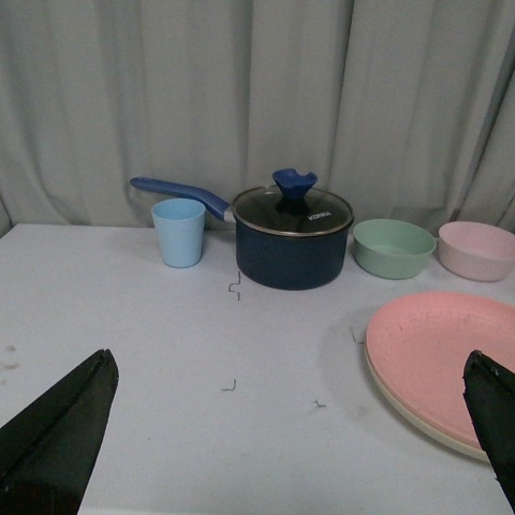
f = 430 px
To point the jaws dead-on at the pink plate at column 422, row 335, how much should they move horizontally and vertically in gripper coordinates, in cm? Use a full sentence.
The alignment correction needed for the pink plate at column 422, row 335 in the tool frame is 20.1 cm to the right and 25.2 cm down.
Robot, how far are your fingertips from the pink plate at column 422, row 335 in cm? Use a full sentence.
The pink plate lies roughly 44.8 cm from the fingertips.
